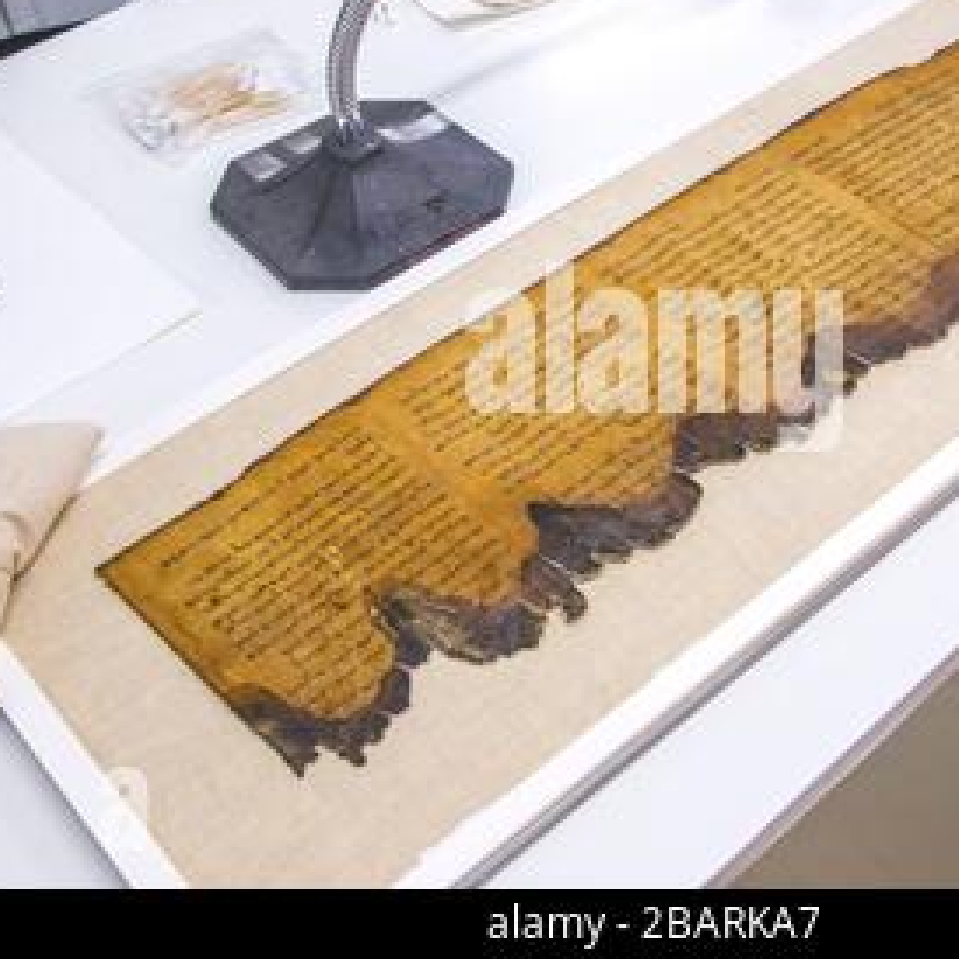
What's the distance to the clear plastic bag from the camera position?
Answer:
It's about 1.53 m away.
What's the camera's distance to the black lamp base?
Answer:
It's 1.38 m away.
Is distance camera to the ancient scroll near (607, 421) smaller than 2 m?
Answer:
Yes
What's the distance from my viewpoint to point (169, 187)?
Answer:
Around 1.45 m.
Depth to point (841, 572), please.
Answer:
Roughly 1.17 m from the viewpoint.
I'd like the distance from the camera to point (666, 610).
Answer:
About 1.15 m.
